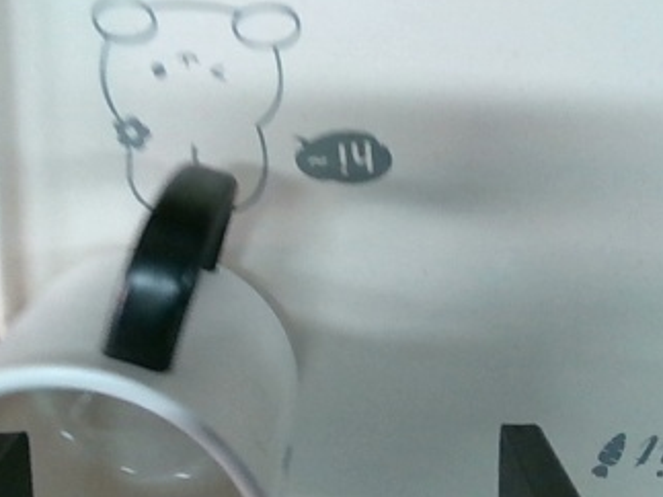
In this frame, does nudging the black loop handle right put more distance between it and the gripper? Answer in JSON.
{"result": false}
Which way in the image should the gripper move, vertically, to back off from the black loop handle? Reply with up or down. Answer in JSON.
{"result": "down"}
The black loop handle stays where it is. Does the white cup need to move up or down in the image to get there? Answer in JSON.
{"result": "up"}
